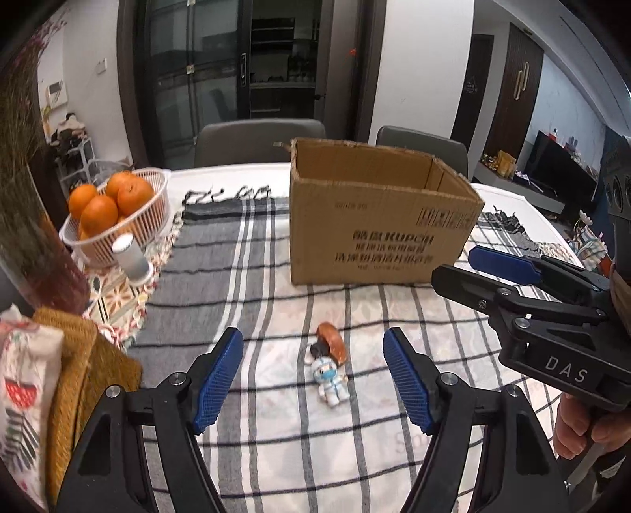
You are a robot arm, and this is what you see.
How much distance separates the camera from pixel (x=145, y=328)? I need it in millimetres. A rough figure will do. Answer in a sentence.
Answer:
The camera depth at pixel (x=145, y=328) is 255 millimeters.
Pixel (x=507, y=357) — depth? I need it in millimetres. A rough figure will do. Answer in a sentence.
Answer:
The depth of pixel (x=507, y=357) is 65 millimeters.
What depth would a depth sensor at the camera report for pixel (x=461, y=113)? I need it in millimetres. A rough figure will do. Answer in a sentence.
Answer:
Seen from the camera, pixel (x=461, y=113) lies at a depth of 2250 millimeters.
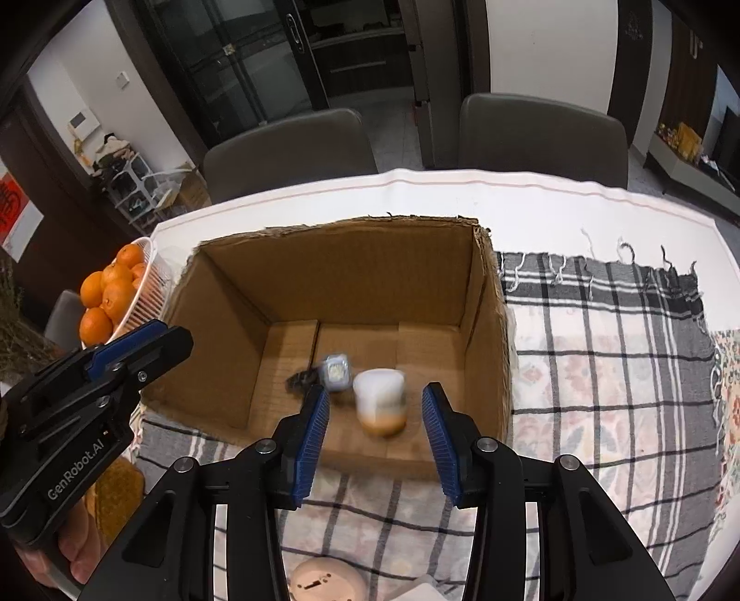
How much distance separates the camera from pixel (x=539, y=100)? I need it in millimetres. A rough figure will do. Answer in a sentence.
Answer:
The camera depth at pixel (x=539, y=100) is 338 millimeters.
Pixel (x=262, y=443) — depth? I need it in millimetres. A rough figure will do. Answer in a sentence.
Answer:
The depth of pixel (x=262, y=443) is 77 millimeters.
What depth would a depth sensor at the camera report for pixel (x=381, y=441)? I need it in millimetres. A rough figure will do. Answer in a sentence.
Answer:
Seen from the camera, pixel (x=381, y=441) lies at a depth of 247 millimeters.
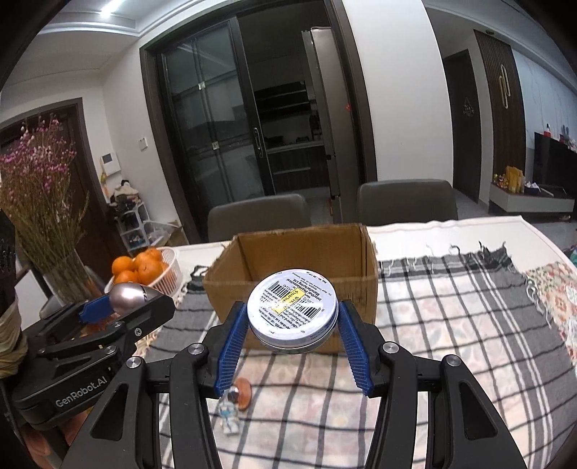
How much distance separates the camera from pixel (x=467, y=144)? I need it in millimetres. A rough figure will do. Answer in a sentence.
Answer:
The camera depth at pixel (x=467, y=144) is 2092 millimeters.
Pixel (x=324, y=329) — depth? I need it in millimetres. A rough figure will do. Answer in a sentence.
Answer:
The depth of pixel (x=324, y=329) is 103 millimeters.
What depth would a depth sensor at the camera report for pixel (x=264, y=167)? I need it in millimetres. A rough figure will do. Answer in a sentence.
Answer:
Seen from the camera, pixel (x=264, y=167) lies at a depth of 1490 millimeters.
